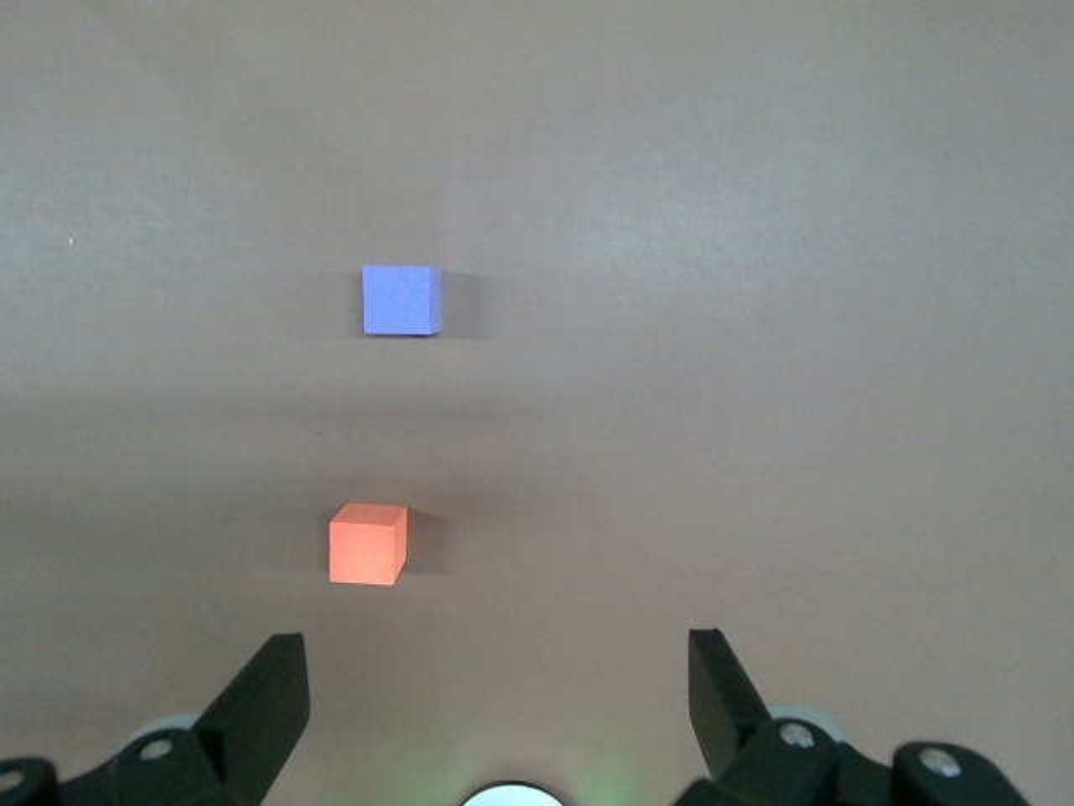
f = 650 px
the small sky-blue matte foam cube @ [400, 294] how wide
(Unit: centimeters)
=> 6.9 cm
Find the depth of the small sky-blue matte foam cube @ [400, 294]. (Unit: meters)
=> 0.579 m
